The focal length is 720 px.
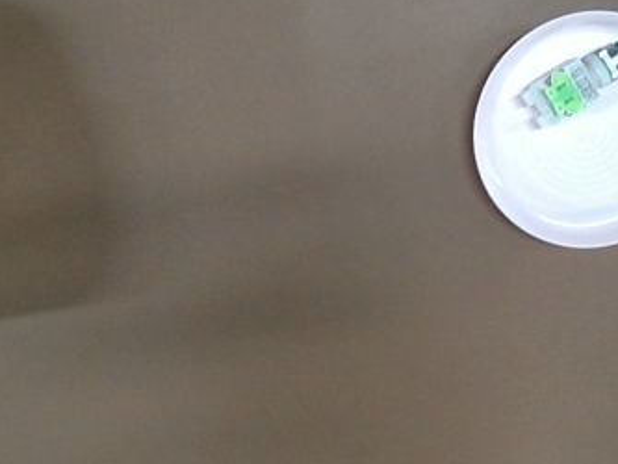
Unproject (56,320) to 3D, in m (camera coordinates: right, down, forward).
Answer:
(-0.216, 0.076, 0.646)

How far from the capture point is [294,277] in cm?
61.1

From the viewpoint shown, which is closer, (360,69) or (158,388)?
(360,69)

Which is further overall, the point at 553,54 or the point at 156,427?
the point at 156,427

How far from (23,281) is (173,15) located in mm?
260

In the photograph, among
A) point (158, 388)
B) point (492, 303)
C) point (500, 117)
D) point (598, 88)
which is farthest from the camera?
point (158, 388)

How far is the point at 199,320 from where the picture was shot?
630 millimetres

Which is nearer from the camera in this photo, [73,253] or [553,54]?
[553,54]

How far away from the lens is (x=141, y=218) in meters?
0.615

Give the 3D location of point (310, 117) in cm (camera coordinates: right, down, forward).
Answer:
(0.2, -9.1, 57.9)

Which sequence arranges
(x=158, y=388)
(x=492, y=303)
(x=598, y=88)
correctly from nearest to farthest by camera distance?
(x=598, y=88)
(x=492, y=303)
(x=158, y=388)

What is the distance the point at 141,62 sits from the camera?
0.585 metres

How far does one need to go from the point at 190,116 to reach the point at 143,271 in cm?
13.9

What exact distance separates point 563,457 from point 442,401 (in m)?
0.121

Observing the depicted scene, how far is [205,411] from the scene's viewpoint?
0.649m

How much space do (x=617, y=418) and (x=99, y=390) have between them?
457 mm

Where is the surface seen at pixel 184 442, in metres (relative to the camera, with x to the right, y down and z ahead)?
(-0.110, 0.189, 0.658)

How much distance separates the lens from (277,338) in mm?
625

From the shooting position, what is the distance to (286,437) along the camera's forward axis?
646 millimetres

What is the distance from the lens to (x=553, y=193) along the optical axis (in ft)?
1.859

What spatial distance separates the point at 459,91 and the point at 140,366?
14.18 inches

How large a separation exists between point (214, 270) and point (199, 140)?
0.359ft

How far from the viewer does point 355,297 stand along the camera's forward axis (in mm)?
608
